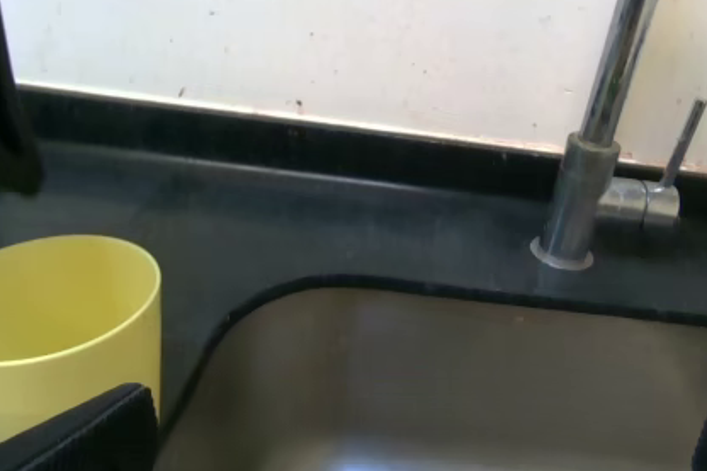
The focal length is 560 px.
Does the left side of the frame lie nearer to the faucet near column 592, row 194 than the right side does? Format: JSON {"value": "no"}
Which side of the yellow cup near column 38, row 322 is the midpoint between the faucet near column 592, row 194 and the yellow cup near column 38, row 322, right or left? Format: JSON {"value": "right"}
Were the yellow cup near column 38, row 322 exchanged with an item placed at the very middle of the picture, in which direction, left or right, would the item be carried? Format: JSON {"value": "left"}
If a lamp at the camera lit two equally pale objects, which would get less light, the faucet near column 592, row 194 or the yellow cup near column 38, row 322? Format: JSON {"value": "the faucet"}
